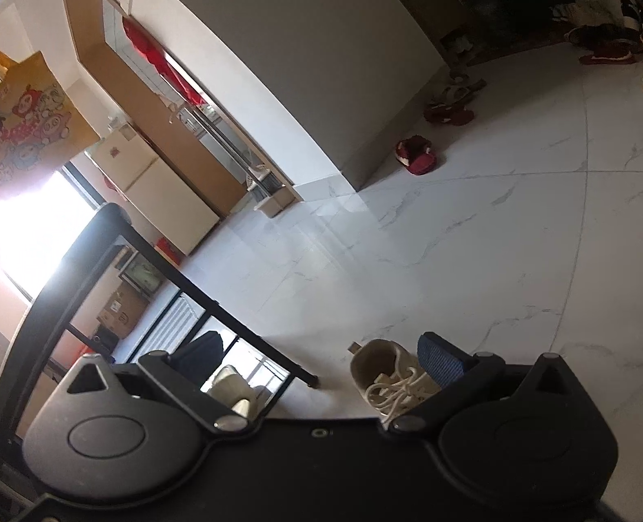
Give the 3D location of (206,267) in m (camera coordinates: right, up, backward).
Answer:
(-0.742, -0.038, -1.876)

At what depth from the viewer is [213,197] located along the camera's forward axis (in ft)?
8.74

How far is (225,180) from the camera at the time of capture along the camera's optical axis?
105.98 inches

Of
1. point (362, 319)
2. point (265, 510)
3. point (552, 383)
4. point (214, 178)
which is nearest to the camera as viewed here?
point (265, 510)

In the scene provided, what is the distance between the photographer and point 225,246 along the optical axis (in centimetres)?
192.6

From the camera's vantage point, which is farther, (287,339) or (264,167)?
(264,167)

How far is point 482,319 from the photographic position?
0.42 m

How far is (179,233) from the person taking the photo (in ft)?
8.50

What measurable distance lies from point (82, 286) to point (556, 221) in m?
0.78

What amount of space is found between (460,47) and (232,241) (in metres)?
2.01

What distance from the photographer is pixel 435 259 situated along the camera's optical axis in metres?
0.58

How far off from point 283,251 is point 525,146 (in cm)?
89.8

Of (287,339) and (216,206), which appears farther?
(216,206)

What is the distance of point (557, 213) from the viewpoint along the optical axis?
42.9 cm

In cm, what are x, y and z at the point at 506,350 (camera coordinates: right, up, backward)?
(25.7, -12.3, -35.2)

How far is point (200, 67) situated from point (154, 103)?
1798mm

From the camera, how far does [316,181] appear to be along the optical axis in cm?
120.9

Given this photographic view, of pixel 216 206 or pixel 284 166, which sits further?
pixel 216 206

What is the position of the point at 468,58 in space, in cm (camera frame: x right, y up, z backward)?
(89.4, 124.6, -140.1)

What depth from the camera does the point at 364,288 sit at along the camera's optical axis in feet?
2.19

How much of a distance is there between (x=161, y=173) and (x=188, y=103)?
139.6cm

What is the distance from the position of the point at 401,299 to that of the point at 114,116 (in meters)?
3.14

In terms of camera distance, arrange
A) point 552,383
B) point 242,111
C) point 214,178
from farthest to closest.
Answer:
point 214,178 → point 242,111 → point 552,383
